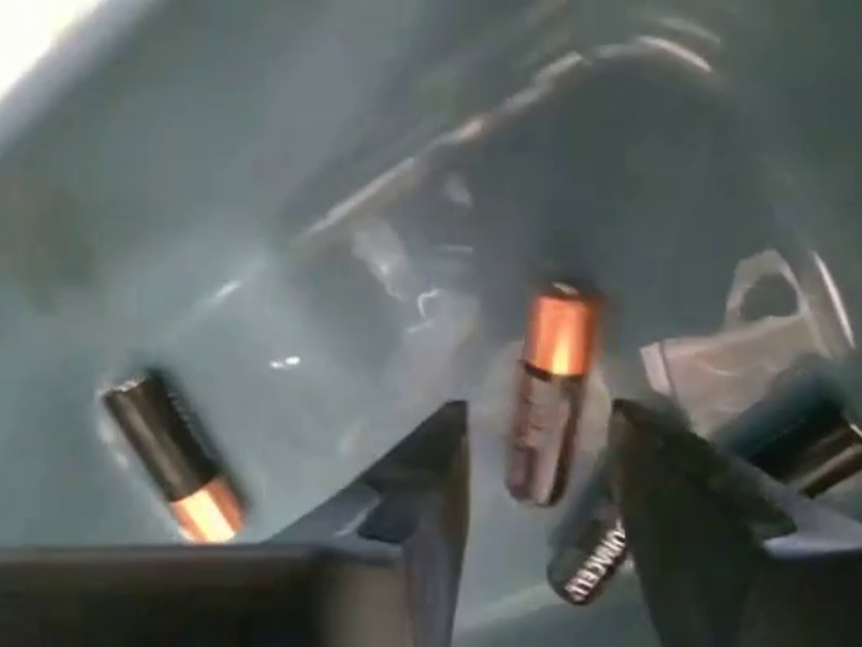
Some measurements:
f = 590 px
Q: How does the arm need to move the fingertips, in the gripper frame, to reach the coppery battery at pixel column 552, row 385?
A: To land the fingertips on the coppery battery at pixel column 552, row 385, translate the gripper 2 millimeters right, 1 millimeter up and 14 millimeters forward.
